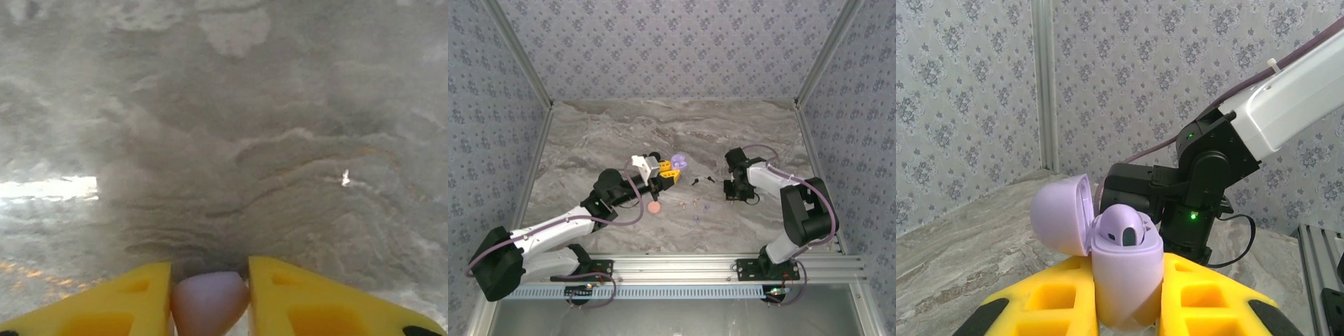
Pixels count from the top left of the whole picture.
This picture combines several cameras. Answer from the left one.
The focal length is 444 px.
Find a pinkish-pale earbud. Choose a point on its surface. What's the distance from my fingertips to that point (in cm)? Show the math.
Where the fingertips would meet: at (210, 281), depth: about 9.4 cm
Pinkish-pale earbud: at (206, 306), depth: about 8.5 cm
Forward = object depth - fingertip depth = 8.5 - 9.4 = -0.9 cm
Right of the fingertips: about -0.1 cm
Down from the fingertips: about 0.2 cm
Distance = sqrt(forward^2 + right^2 + down^2) = sqrt((-0.9)^2 + (-0.1)^2 + 0.2^2) = 0.9 cm
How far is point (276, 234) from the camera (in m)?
0.092
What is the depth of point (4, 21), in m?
0.077
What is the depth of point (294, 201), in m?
0.089
